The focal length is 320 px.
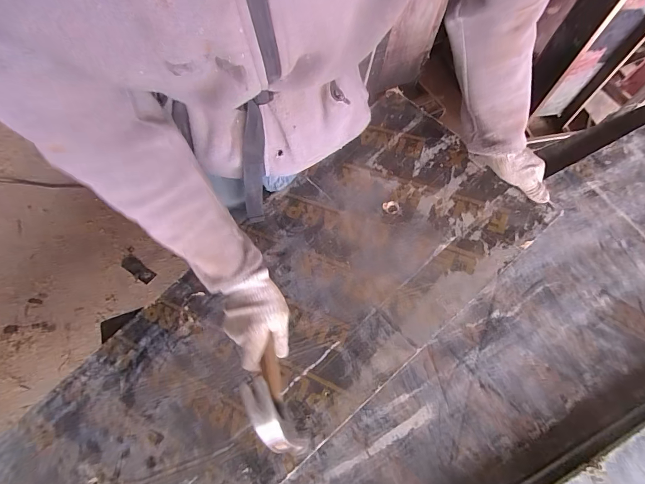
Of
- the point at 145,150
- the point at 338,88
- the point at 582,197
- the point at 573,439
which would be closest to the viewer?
the point at 145,150

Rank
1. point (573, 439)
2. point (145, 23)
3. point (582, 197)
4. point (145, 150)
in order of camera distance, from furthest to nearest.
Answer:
1. point (582, 197)
2. point (573, 439)
3. point (145, 150)
4. point (145, 23)

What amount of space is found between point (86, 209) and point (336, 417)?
1.713 meters

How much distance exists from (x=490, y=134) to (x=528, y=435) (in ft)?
1.667

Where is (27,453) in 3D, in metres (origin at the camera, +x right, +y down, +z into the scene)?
(-0.531, 0.380, 0.585)

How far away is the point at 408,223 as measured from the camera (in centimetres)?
59.2

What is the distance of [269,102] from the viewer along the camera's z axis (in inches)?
17.65

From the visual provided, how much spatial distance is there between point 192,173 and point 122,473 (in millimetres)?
518

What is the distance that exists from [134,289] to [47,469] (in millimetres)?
910

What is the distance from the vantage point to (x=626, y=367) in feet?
1.945

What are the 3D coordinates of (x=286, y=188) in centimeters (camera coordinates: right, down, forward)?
(-7.4, -11.0, 66.2)

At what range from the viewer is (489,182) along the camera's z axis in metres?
0.590

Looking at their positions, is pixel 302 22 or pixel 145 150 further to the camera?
pixel 145 150

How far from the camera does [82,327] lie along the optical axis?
1.329m

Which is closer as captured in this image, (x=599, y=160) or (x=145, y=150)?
(x=145, y=150)

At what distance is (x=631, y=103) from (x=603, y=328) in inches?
68.19

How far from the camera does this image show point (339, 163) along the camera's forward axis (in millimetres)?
657

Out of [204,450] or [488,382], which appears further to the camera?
[488,382]

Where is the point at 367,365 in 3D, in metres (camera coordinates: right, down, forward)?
(0.072, 0.199, 0.525)

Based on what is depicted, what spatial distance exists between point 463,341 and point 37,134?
2.250 ft

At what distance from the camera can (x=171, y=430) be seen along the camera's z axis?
1.809ft

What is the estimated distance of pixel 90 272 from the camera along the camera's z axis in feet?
4.792

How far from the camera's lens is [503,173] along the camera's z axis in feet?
1.745
